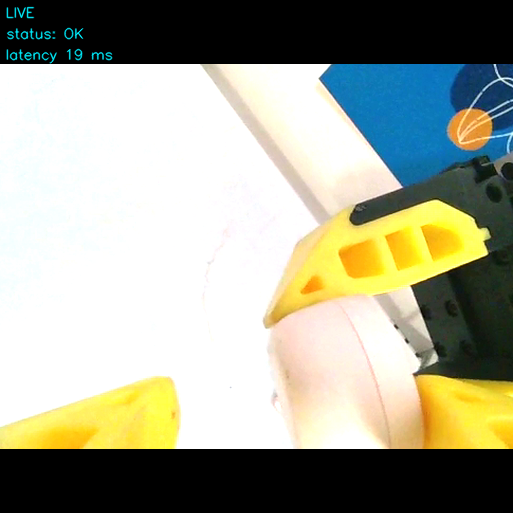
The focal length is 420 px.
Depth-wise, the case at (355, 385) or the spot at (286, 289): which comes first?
The case at (355, 385)
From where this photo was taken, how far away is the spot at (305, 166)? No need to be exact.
~762 millimeters
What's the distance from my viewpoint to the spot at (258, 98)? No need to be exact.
~775 millimeters
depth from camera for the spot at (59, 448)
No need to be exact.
~73 millimeters
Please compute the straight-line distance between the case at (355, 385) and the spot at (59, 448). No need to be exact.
~55 millimeters
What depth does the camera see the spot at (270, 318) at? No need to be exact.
~119 millimeters
